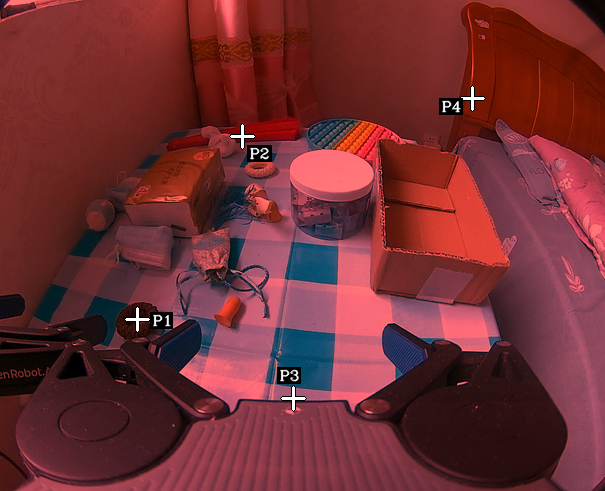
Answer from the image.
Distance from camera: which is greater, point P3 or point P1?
Point P1 is the more distant one.
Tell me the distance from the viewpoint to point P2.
515 mm, roughly.
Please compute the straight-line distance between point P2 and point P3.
Somewhere around 479 mm.
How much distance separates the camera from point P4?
It's about 792 mm away.
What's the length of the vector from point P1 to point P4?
~1221 mm
